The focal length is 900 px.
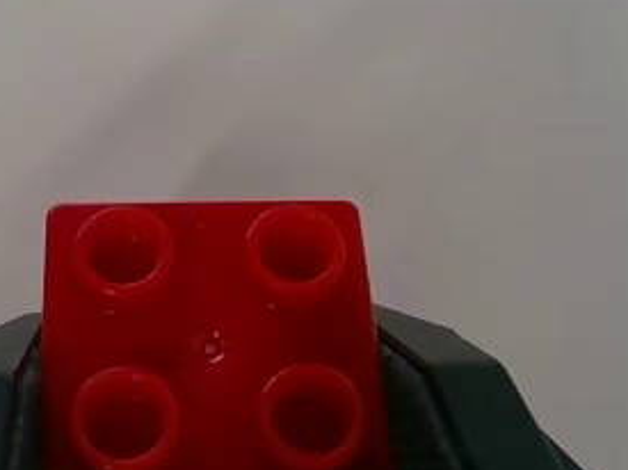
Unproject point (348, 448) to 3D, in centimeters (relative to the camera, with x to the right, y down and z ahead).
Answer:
(0.3, 1.8, 7.8)

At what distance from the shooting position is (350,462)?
8.0cm

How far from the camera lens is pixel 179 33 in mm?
163

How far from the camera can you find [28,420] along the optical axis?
0.070 meters

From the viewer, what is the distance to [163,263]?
0.082 metres

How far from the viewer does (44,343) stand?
0.260ft

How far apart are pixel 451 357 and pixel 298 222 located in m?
0.019

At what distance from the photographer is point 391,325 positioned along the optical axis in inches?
3.53

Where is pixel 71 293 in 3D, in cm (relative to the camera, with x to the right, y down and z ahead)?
(-2.2, 0.5, 8.1)

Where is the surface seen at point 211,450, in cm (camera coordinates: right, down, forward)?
(-0.9, 1.9, 7.8)

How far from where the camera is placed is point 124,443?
0.253 feet

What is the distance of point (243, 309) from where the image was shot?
0.083 m

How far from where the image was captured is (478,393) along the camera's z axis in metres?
0.075
